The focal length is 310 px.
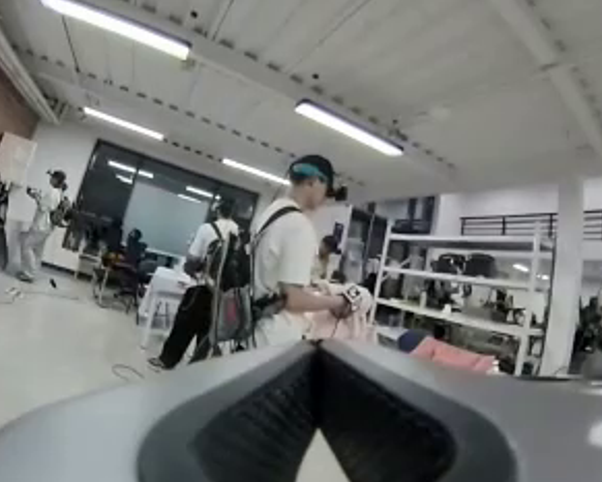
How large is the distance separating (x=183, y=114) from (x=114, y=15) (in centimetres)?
242.4

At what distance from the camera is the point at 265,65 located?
7.998 feet

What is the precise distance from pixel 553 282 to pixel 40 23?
18.791ft

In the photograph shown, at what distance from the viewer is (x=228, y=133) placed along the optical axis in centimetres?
427.5

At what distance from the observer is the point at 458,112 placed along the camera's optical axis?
8.192 ft

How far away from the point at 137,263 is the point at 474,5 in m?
4.78

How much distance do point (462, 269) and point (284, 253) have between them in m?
2.63

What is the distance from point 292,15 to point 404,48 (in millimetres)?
838

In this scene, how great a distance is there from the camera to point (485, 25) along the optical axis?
4.811 ft

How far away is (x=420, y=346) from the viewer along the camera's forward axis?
233.8 centimetres

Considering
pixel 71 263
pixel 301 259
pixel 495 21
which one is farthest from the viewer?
pixel 71 263

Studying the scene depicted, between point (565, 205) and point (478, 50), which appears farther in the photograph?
point (565, 205)

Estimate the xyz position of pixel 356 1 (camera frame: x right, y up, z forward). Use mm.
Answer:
(349, 1484, 1567)

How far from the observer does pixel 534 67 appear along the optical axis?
5.409ft

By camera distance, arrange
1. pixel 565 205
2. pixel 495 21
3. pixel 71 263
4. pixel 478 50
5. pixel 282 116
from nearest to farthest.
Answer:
1. pixel 495 21
2. pixel 478 50
3. pixel 565 205
4. pixel 282 116
5. pixel 71 263

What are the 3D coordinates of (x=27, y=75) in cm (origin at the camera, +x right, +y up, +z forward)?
(-329.4, 183.9, 267.0)

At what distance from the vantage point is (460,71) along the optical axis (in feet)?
6.42

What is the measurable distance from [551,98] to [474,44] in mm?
886

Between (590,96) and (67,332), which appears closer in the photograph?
(590,96)

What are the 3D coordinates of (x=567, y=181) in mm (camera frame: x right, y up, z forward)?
(2720, 523, 2534)

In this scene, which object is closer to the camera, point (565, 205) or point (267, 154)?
point (565, 205)

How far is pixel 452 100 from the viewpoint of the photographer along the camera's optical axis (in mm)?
2349

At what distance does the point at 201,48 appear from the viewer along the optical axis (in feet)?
7.09
